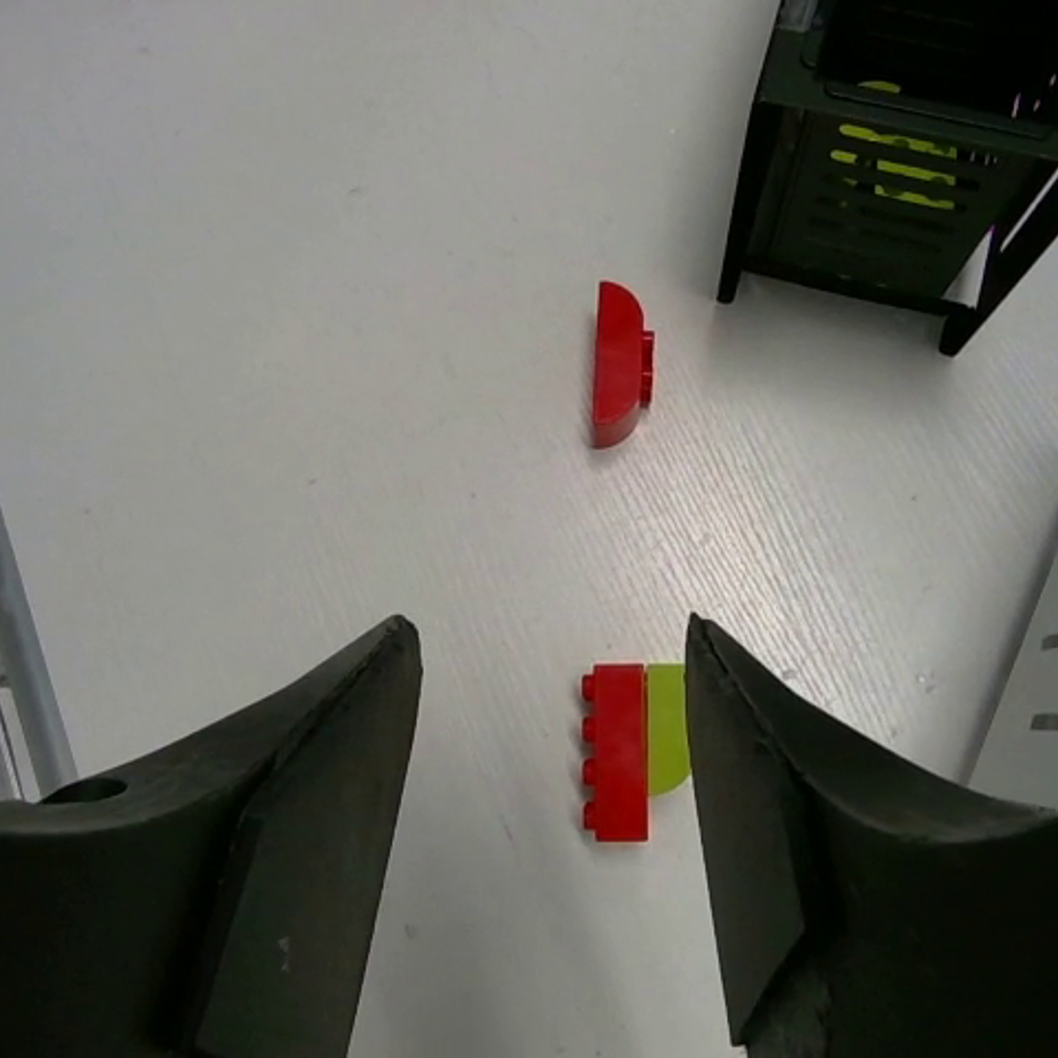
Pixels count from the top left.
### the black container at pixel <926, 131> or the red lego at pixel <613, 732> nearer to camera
Of the black container at pixel <926, 131> and the red lego at pixel <613, 732>, the shallower in depth is the black container.

